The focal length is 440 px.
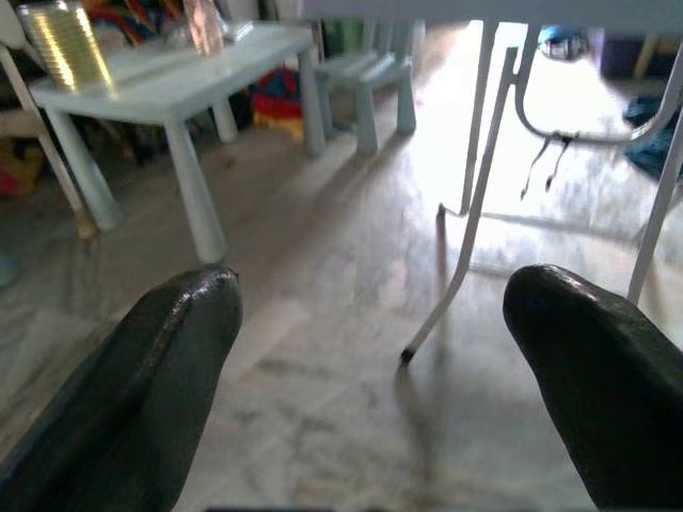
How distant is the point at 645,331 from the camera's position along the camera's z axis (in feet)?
0.23

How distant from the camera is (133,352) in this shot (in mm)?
63

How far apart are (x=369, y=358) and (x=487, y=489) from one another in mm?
334

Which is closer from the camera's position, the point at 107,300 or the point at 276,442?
the point at 276,442

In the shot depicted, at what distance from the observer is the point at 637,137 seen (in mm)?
798

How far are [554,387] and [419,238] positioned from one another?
1208mm

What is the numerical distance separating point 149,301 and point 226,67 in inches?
48.85

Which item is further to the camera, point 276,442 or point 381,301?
point 381,301

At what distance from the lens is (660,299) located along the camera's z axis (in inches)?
41.52

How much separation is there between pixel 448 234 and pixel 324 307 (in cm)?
45.1

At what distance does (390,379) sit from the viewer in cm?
92.6

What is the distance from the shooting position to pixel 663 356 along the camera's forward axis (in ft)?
0.21

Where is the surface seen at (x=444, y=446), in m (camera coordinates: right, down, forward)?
(0.190, 0.366, 0.829)

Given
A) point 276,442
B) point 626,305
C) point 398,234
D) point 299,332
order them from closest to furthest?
point 626,305 → point 276,442 → point 299,332 → point 398,234

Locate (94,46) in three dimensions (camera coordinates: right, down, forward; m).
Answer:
(-0.649, -0.542, 1.124)

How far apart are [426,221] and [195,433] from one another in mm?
1296

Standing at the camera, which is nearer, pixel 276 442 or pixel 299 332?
pixel 276 442

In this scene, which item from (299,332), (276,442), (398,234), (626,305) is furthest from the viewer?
(398,234)

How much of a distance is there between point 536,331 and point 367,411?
0.84 m

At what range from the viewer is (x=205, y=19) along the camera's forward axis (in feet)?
3.99

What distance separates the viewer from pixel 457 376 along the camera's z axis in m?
0.93

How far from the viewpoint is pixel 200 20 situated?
121.3 cm

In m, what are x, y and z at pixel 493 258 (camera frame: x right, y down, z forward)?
(0.408, 0.010, 1.195)
